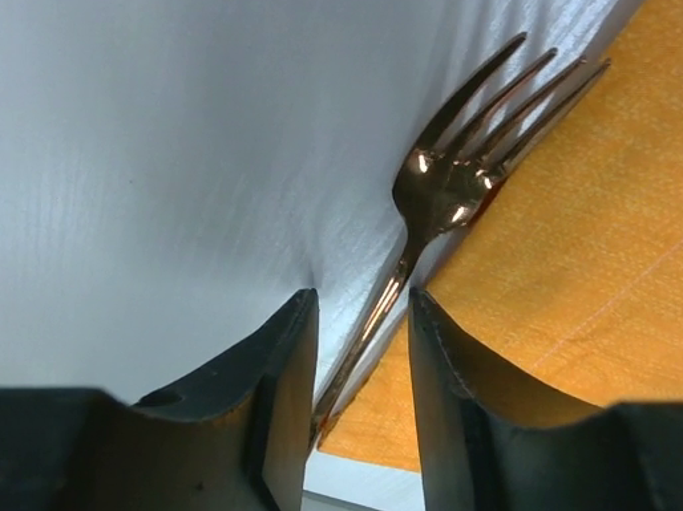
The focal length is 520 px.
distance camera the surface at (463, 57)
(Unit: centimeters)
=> approx. 9.9 centimeters
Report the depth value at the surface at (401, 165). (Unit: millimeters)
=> approx. 117 millimeters
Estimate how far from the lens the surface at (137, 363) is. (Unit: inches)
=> approx. 7.3 inches
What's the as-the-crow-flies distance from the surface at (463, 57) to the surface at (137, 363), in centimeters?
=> approx. 14.8 centimeters
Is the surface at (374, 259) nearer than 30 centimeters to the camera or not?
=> yep
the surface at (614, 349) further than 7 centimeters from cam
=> yep
